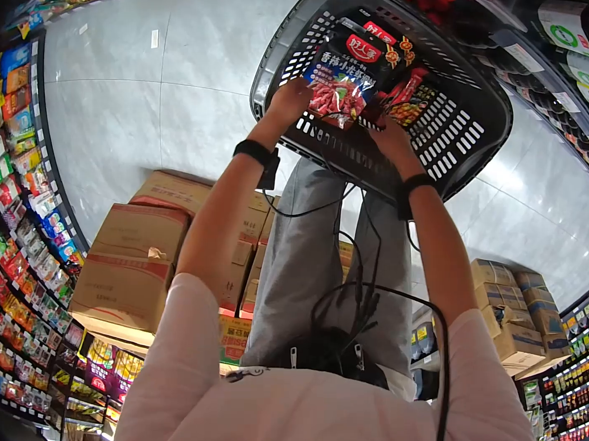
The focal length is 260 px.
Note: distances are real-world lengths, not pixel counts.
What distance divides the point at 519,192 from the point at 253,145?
1.277 metres

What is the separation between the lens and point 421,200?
33.9 centimetres

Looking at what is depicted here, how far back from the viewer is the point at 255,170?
0.345m

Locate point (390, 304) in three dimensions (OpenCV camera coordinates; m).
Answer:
(0.186, 0.166, 0.459)

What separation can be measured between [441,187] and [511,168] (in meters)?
0.727

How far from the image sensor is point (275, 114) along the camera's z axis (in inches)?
13.67

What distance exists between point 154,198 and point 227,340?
712 millimetres

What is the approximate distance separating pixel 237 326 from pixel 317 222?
0.436 m

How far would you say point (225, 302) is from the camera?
30.64 inches

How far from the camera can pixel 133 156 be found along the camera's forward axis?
43.45 inches

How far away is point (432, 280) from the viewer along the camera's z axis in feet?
0.942

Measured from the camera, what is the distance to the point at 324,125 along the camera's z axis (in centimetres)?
62.2

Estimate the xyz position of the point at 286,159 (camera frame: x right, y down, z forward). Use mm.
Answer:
(-38, -259, 1078)

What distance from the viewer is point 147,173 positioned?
3.830 ft

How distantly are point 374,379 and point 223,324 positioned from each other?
0.577 m

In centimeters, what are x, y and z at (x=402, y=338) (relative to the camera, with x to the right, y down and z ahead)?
(19.9, 22.8, 42.2)

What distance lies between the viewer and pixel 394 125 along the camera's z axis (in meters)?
0.425

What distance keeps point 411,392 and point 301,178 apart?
0.611 metres
